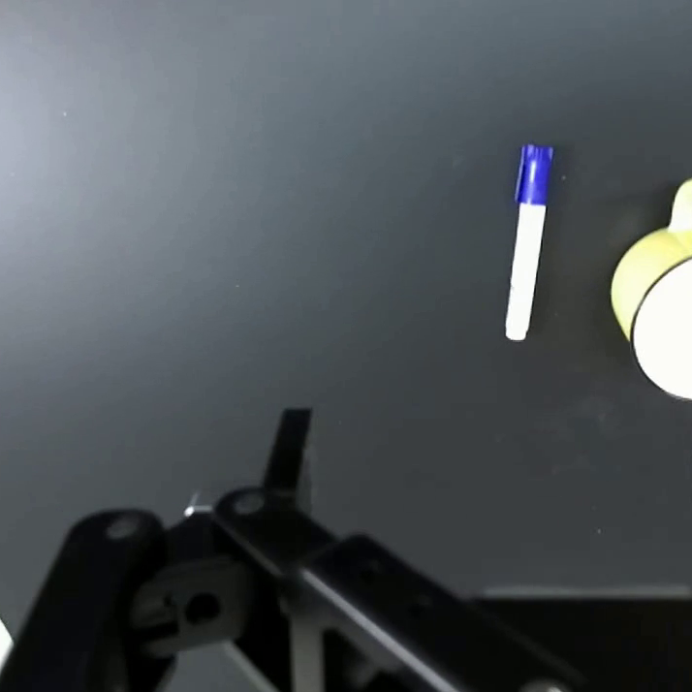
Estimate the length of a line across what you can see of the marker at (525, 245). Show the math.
Physical size ≈ 13.3 cm
Edge pixels: (514, 340), (537, 145)
Apparent size = √((537 − 514)² + (340 − 145)²) = 196 px
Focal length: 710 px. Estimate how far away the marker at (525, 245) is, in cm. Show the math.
Distance from the camera = focal length × physical size / apparent size = 710 × 13.3 / 196 = 48.2 cm
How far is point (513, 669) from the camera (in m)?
0.073
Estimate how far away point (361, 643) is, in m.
0.084
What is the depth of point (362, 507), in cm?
58.5
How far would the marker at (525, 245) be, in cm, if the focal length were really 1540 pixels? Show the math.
Distance from the camera = focal length × physical size / apparent size = 1540 × 13.3 / 196 = 104.5 cm
